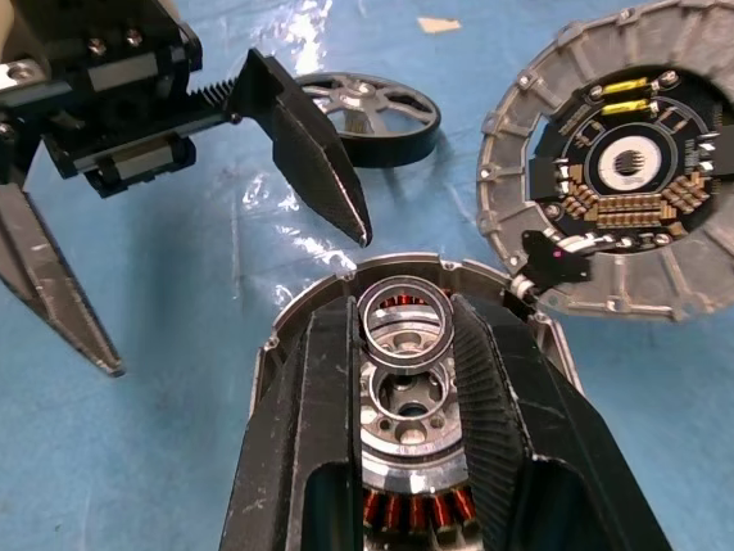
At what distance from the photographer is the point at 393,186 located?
0.249 meters

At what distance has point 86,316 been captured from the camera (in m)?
0.109

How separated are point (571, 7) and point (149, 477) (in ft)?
1.203

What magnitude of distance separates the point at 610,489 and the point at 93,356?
0.102 metres

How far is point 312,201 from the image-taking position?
16.6 centimetres

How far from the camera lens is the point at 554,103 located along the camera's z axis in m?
0.160

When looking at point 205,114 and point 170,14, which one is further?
point 205,114

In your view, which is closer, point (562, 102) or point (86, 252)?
point (562, 102)

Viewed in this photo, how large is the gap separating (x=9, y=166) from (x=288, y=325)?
0.088m

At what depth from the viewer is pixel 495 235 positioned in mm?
168

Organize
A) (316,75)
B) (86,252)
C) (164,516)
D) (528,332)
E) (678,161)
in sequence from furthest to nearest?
(316,75), (86,252), (164,516), (678,161), (528,332)

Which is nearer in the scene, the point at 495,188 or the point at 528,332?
the point at 528,332

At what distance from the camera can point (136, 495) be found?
0.167m

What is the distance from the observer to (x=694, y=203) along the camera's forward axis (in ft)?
0.450

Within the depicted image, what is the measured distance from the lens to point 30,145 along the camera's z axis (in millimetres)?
142

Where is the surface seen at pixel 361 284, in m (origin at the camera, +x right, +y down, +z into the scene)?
(-0.002, 0.003, 0.173)

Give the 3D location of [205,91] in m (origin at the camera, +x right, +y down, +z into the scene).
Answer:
(-0.058, -0.066, 0.179)

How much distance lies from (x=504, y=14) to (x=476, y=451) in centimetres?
34.6

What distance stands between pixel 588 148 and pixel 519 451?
0.395 feet

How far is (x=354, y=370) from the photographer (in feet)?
0.244

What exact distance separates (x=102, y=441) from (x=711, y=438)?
0.201 m

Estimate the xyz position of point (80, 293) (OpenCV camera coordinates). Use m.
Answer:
(-0.064, 0.004, 0.111)

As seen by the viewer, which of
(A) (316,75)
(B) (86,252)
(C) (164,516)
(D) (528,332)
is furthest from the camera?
(A) (316,75)
